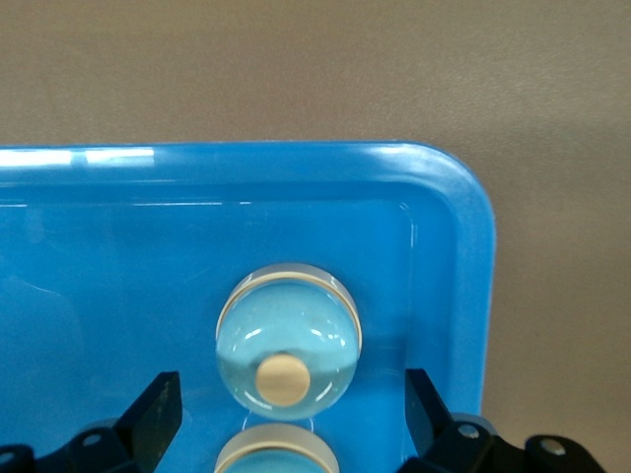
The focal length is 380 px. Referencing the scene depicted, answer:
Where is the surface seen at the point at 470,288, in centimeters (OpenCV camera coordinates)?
(5.8, 1.9, 14.4)

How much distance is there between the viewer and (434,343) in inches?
6.32

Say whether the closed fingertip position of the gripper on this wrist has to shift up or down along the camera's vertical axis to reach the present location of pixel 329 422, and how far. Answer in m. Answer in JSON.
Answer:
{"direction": "down", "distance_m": 0.032}

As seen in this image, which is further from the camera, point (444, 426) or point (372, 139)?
point (372, 139)

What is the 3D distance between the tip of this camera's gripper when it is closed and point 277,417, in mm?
19

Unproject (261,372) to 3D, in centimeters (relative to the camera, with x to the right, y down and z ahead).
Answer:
(-2.0, 4.9, 13.8)

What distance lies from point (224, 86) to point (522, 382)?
197mm

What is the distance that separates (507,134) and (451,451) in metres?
0.128

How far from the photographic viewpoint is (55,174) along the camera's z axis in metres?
0.136

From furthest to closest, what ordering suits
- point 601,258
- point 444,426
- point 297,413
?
point 601,258 → point 297,413 → point 444,426

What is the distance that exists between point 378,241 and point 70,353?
6.13 inches

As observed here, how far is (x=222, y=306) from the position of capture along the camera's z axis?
0.177 metres

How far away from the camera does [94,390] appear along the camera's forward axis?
18.6 cm

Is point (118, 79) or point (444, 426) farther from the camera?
point (118, 79)

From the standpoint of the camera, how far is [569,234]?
6.75 inches

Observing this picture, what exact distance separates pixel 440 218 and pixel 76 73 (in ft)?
0.529

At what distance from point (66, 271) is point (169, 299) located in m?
0.048

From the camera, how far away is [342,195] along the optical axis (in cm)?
16.3

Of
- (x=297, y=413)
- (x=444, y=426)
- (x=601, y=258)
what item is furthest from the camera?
(x=601, y=258)

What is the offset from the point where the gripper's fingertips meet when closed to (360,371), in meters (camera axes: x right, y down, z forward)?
(0.031, 0.005, 0.019)

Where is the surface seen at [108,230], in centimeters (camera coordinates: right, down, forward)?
(-9.3, -0.4, 16.9)

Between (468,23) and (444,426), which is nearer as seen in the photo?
(444,426)

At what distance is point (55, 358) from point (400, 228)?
17.5 cm

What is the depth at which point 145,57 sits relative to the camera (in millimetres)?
157

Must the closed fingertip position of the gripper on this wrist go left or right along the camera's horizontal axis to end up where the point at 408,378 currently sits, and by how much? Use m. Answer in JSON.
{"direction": "right", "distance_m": 0.044}

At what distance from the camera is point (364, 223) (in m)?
0.168

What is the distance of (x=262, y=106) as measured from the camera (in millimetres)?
161
